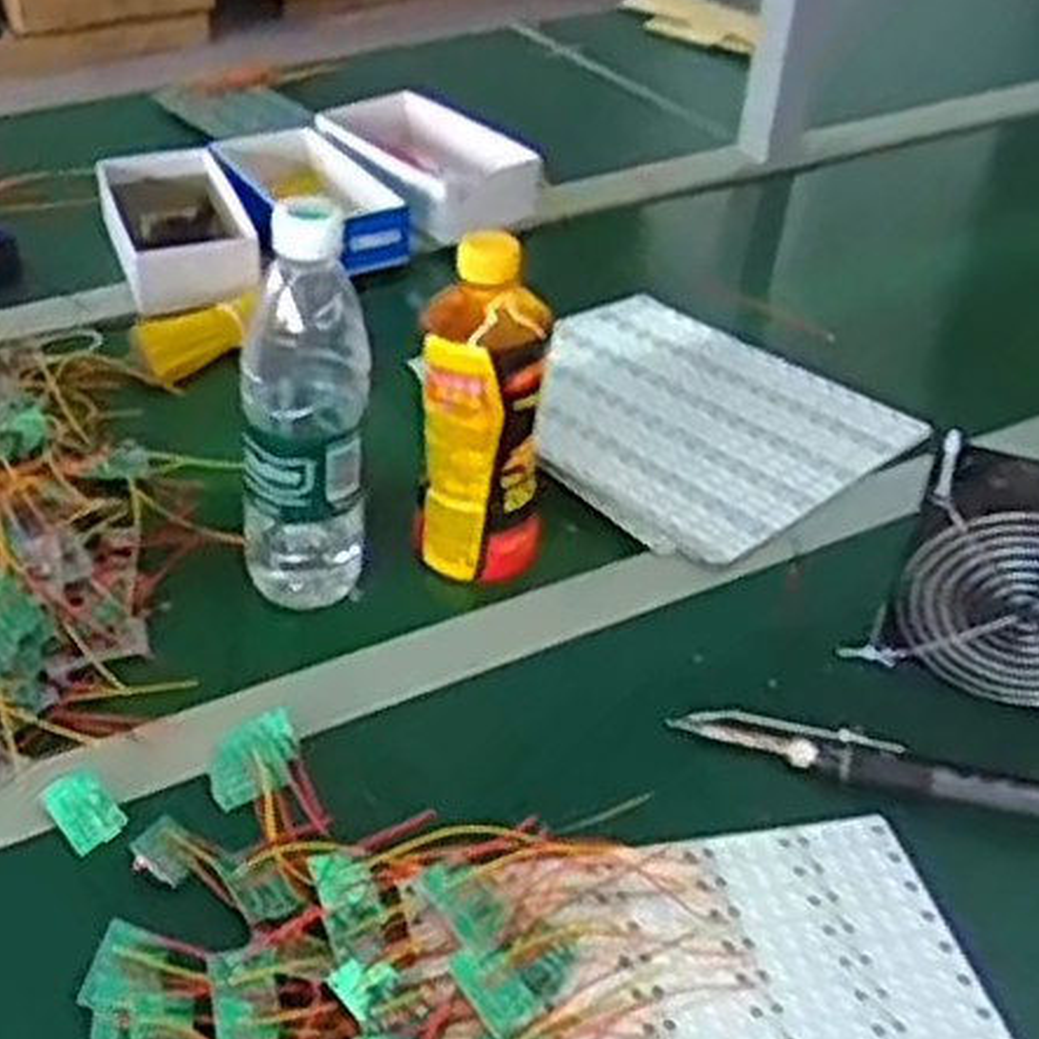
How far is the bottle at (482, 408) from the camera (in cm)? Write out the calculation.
Edges: (493, 229), (469, 583)
Actual size ≈ 19.1 cm
Apparent size = √((493 - 469)² + (583 - 229)²) = 355 px
Focal length ≈ 1390 px
Distance = focal length × actual size / apparent size = 1390 × 19.1 / 355 = 74.8 cm
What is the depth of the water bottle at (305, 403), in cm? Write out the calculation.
Edges: (305, 197), (305, 611)
Actual size ≈ 21.1 cm
Apparent size = 611 - 197 = 414 px
Distance = focal length × actual size / apparent size = 1390 × 21.1 / 414 = 70.8 cm
